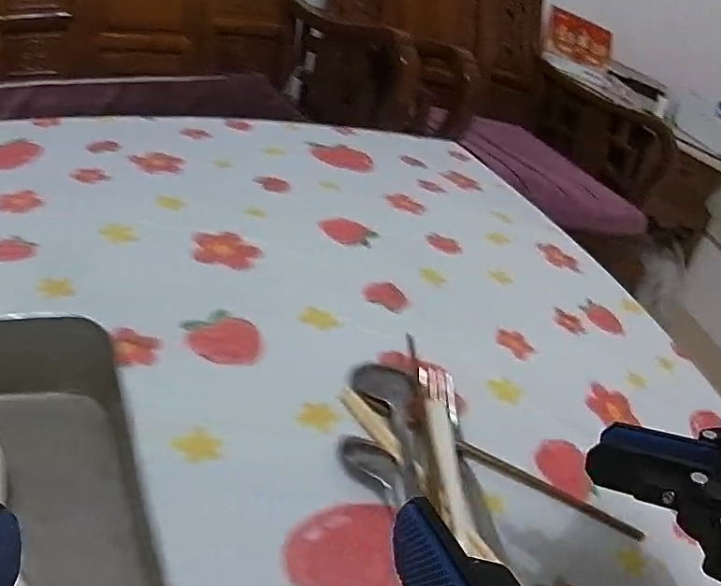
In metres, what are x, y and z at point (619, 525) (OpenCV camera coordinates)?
(0.176, 0.139, 0.323)

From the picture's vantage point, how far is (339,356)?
1.234 feet

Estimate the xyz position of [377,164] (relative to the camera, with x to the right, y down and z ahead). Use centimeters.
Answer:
(2.5, -15.7, 69.5)

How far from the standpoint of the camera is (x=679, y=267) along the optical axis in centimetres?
174.2

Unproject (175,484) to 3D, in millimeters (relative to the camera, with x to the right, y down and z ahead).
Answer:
(-88, 93, 258)

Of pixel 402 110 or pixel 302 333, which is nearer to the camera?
pixel 302 333

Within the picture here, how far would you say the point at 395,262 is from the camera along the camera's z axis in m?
0.50

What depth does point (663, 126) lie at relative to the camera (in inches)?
49.17

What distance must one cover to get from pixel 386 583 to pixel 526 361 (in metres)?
0.24

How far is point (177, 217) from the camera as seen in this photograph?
46.5 centimetres

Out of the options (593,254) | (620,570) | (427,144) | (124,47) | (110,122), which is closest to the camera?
(620,570)

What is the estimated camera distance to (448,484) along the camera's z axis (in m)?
0.30

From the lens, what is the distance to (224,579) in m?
0.23

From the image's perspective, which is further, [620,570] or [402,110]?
[402,110]

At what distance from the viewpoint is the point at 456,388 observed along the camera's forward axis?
0.39 m

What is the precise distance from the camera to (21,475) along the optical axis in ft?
0.74

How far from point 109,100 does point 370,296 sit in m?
0.81

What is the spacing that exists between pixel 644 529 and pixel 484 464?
5.12 inches

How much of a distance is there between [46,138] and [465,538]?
1.825 feet

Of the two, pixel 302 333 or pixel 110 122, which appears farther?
pixel 110 122

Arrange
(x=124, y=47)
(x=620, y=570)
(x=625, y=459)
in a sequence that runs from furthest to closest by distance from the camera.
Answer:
(x=124, y=47) > (x=620, y=570) > (x=625, y=459)

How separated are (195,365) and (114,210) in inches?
7.76

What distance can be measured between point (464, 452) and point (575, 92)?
1.47 m
